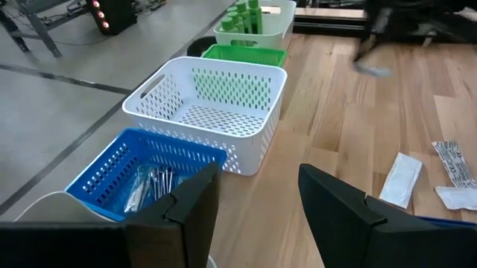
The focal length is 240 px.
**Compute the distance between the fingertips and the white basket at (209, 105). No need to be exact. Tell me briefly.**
roughly 13 inches

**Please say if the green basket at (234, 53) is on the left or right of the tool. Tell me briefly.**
From what I can see, left.

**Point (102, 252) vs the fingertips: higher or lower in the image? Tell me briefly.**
In the image, point (102, 252) appears lower than the fingertips.

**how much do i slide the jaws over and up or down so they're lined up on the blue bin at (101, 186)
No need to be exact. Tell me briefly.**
7 inches left and 4 inches down.

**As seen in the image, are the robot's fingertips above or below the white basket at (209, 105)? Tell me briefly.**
The robot's fingertips appear below the white basket at (209, 105) in the image.

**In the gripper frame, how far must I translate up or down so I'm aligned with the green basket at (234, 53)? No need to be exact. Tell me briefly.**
2 inches up in the tool frame.

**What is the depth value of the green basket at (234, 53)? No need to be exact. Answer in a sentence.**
That's 19 inches.

